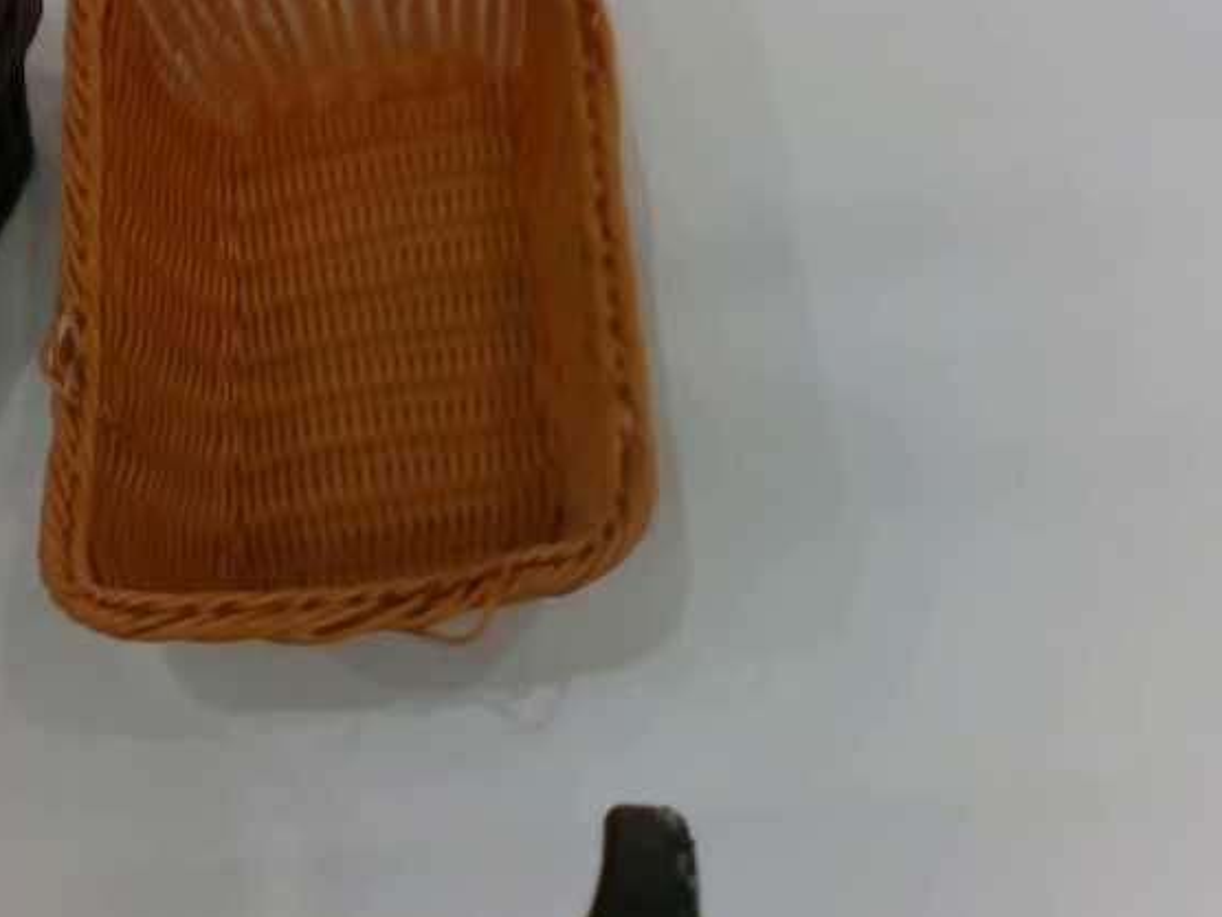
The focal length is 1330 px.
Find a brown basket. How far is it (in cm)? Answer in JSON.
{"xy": [346, 368], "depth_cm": 52.6}
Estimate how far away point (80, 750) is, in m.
0.492
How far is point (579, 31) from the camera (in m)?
0.466
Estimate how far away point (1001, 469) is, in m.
0.474
